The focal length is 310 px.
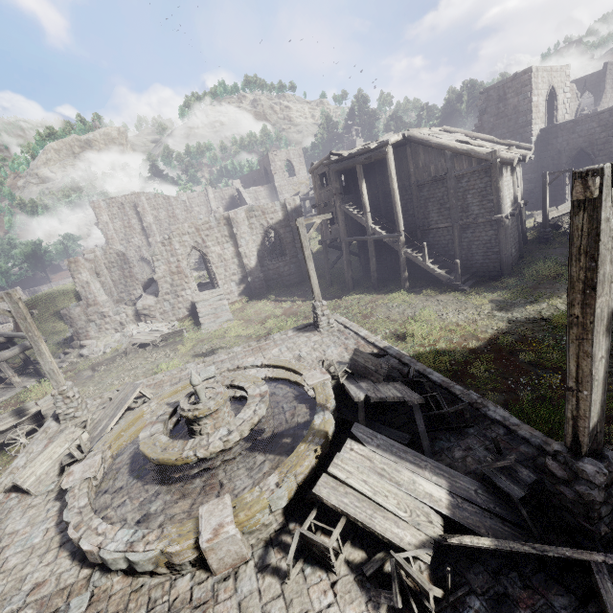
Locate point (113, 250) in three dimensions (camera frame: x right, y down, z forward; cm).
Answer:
(-2037, -591, 3234)

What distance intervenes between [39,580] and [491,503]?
7.89 meters

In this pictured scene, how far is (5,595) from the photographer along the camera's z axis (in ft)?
17.6

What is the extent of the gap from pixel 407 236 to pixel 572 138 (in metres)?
16.3

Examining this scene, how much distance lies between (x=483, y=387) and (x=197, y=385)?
8.68 meters

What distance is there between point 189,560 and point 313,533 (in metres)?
2.04

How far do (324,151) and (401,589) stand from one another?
81.9m

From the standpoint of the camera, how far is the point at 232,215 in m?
25.6

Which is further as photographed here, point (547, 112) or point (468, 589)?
point (547, 112)

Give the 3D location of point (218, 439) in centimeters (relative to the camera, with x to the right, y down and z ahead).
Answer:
(-181, 273, 632)

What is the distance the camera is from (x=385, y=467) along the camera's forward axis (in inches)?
203

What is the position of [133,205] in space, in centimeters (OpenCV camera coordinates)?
(-2284, -1335, 4050)

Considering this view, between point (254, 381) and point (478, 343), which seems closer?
point (254, 381)

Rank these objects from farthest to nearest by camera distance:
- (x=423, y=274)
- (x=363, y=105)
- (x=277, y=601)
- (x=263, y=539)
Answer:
(x=363, y=105)
(x=423, y=274)
(x=263, y=539)
(x=277, y=601)

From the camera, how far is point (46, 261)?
68.4 m

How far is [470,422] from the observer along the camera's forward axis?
6484 millimetres

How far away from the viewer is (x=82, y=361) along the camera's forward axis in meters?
22.2

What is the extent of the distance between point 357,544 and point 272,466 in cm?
200

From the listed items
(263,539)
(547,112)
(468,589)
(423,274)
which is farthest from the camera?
(547,112)

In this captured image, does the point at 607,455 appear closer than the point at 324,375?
Yes

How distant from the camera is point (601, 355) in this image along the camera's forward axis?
11.7 ft

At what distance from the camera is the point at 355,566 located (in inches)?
179

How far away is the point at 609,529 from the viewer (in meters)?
3.97
